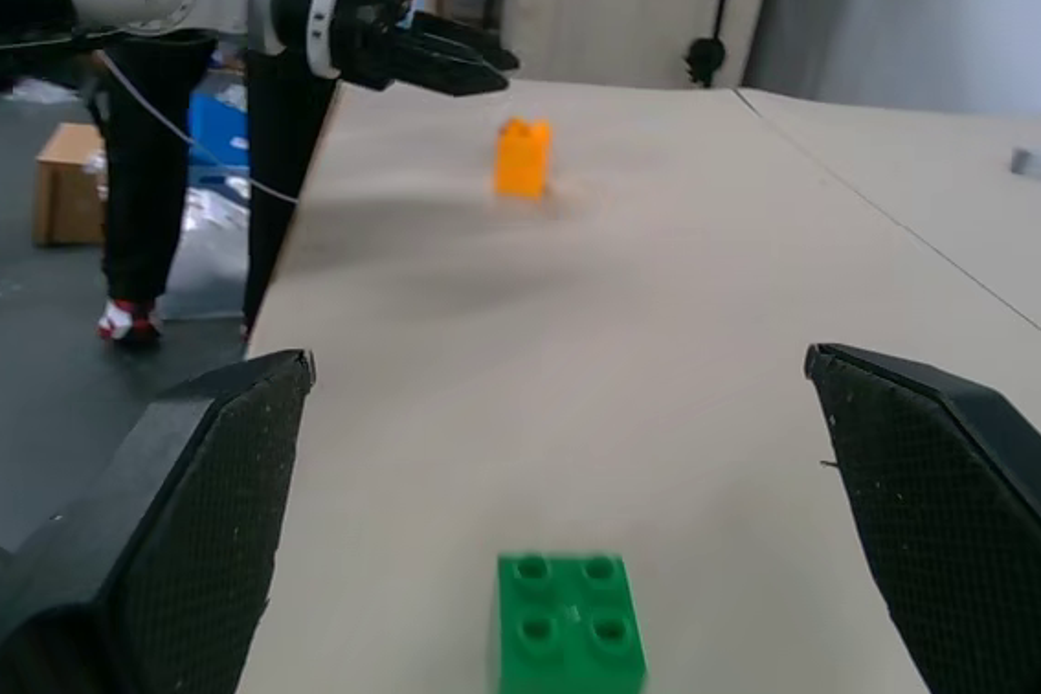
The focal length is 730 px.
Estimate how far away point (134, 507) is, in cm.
6.1
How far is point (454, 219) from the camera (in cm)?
43.3
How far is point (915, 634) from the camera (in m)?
0.078
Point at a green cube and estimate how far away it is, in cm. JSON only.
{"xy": [571, 645], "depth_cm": 15.4}
